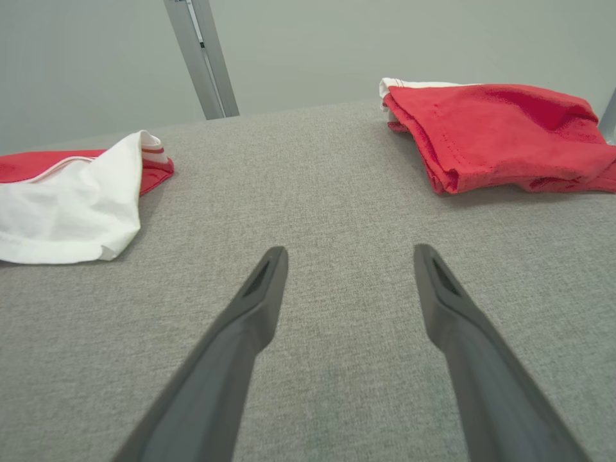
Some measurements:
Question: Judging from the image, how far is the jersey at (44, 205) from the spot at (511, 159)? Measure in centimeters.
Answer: 32

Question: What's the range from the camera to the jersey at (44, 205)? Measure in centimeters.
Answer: 23

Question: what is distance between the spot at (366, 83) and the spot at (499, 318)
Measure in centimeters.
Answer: 66

